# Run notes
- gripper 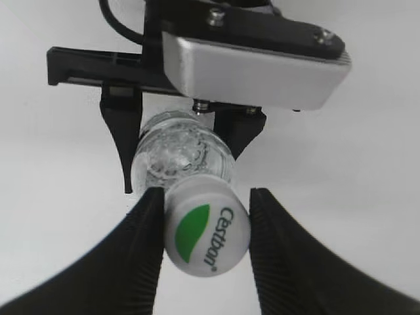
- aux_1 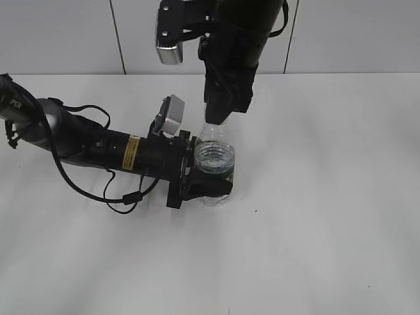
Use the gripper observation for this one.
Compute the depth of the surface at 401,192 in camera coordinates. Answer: around 11.9 in
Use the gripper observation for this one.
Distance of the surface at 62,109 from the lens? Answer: around 10.2 in
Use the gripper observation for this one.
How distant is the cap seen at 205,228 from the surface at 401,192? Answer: around 10.5 in
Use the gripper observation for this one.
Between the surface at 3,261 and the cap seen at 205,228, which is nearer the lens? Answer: the cap seen at 205,228
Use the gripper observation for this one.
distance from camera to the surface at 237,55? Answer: around 4.3 in
